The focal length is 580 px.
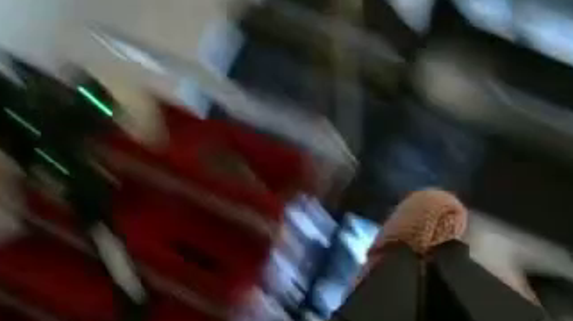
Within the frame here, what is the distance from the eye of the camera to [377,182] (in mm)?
3457

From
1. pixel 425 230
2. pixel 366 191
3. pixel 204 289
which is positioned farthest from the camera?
pixel 366 191

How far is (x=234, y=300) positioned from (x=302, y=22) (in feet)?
6.52

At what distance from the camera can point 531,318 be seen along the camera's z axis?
6.8 centimetres

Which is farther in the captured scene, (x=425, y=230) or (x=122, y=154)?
(x=122, y=154)

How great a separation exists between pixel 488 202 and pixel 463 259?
3.44 meters

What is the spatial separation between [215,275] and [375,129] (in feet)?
4.73

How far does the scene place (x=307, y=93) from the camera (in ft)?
12.10

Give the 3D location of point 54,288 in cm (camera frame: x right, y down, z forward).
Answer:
(-98.9, 55.5, 263.8)

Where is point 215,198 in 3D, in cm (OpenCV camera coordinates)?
(-32.3, 18.2, 277.8)

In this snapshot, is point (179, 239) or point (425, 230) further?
point (179, 239)

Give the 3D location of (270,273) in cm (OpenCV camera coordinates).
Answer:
(-6.5, 52.5, 269.2)

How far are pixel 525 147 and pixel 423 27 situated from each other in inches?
40.15

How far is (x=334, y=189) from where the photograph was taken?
3425mm

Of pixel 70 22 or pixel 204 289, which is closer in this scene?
pixel 204 289

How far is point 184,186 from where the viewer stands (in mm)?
2823

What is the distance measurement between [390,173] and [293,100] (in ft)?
2.54

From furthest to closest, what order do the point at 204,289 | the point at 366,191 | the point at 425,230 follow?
1. the point at 366,191
2. the point at 204,289
3. the point at 425,230

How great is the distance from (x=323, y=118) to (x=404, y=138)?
520 millimetres

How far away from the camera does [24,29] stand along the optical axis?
3.37 m

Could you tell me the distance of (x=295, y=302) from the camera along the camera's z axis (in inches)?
130.48

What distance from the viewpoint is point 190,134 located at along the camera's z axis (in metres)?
3.06

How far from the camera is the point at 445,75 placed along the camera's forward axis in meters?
3.58
